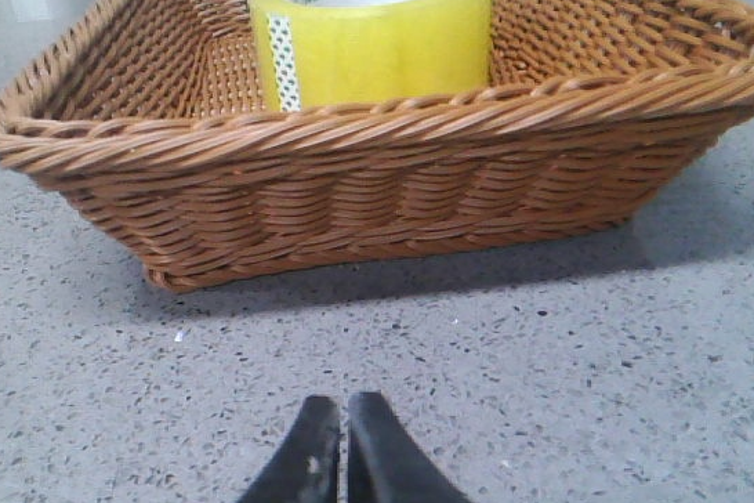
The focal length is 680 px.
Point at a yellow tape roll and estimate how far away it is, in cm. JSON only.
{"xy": [339, 39], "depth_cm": 27.3}
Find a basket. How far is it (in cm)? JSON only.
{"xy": [651, 73], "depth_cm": 18.2}
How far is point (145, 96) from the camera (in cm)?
30.4
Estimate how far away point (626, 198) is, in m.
0.223
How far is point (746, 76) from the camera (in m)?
0.180
